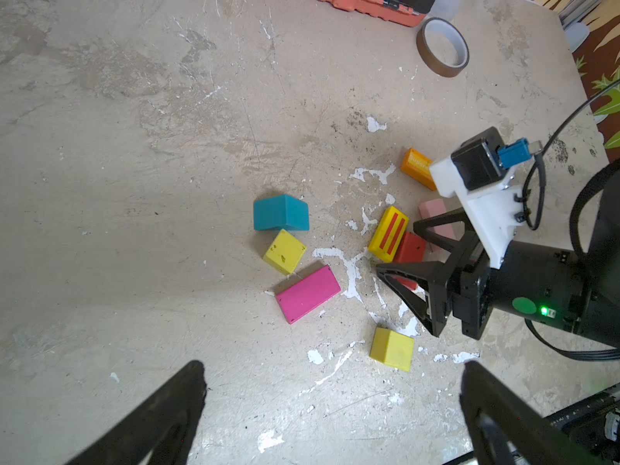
From the image, the width of the magenta block at (317, 288) is estimated at 0.029 m.
From the image, the width of the yellow-green cube at (286, 250) is estimated at 0.030 m.
From the image, the width of the teal block at (281, 212) is estimated at 0.031 m.
The longest side of the magenta block at (317, 288) is approximately 0.060 m.
Judging from the image, the teal block at (281, 212) is about 0.057 m long.
